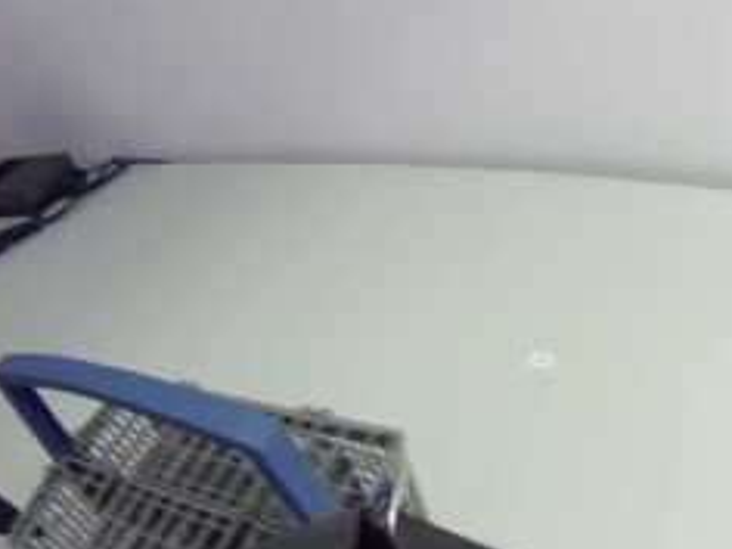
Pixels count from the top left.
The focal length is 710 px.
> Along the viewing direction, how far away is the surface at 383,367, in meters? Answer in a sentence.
Looking through the camera, the surface at 383,367 is about 0.580 m away.
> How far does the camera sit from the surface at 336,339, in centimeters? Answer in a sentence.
From the lens, the surface at 336,339 is about 62.3 cm away.
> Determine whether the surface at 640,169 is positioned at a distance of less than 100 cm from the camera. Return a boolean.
True
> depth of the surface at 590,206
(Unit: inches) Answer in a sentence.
The estimated depth of the surface at 590,206 from the camera is 26.6 in.
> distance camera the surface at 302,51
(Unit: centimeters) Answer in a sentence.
Looking through the camera, the surface at 302,51 is about 80.9 cm away.
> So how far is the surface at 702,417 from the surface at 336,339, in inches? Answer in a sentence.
The surface at 702,417 and the surface at 336,339 are 12.5 in apart.
